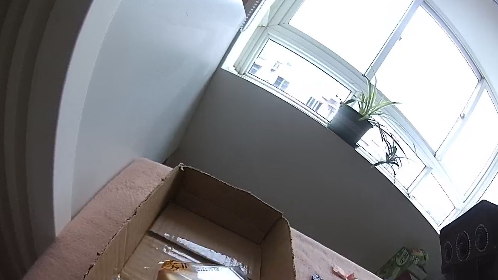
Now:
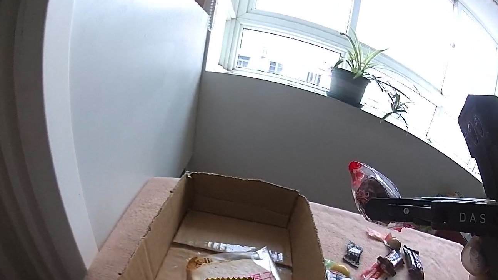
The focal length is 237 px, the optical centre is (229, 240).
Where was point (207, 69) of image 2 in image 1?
[223, 66]
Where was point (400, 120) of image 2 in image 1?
[390, 171]
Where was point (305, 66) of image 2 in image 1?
[311, 92]
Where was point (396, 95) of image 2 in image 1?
[393, 148]
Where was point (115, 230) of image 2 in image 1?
[93, 202]
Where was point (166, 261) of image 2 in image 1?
[139, 249]
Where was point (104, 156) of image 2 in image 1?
[106, 122]
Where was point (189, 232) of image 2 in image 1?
[167, 224]
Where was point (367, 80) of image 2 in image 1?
[370, 125]
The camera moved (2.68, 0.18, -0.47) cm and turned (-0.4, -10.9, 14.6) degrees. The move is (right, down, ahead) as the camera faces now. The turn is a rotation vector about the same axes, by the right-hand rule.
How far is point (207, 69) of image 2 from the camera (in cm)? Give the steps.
In image 1: (223, 66)
Lens distortion: too large to triangulate
Depth ≈ 61.0 cm
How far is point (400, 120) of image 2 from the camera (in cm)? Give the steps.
In image 1: (390, 171)
Lens distortion: too large to triangulate
Depth ≈ 67.4 cm
